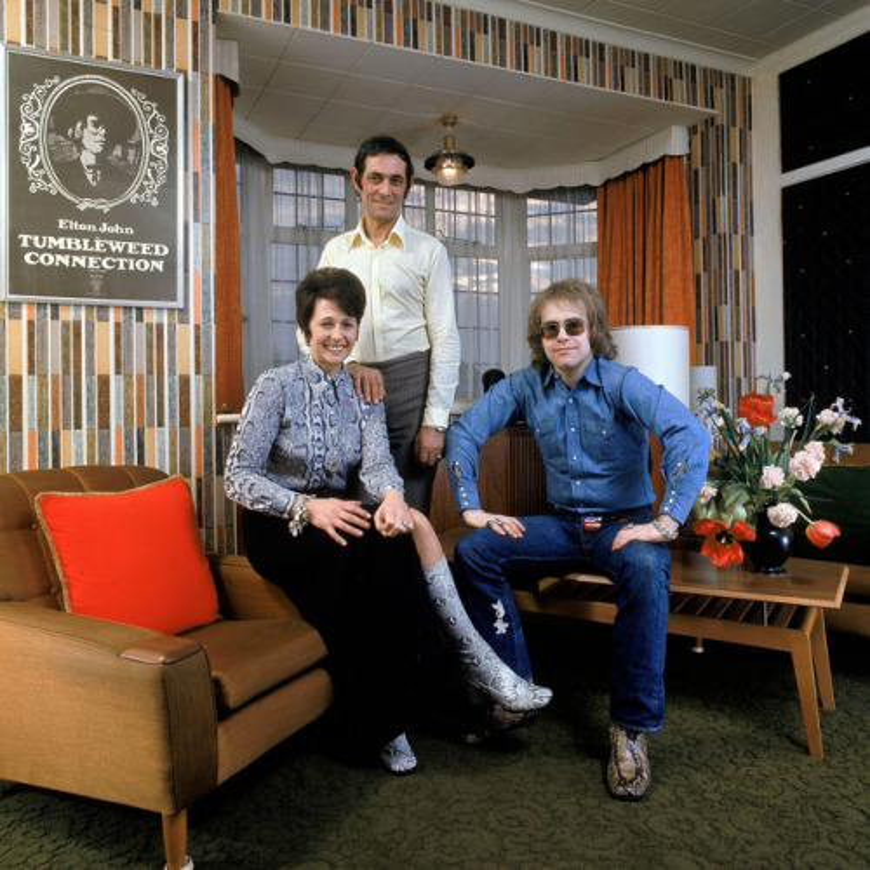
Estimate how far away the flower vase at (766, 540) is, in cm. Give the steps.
Edges: (765, 512), (765, 574)
Physical size ≈ 17.4 cm
Apparent size = 574 - 512 = 62 px
Focal length ≈ 760 px
Depth = focal length · physical size / apparent size = 760 · 17.4 / 62 = 213.3 cm
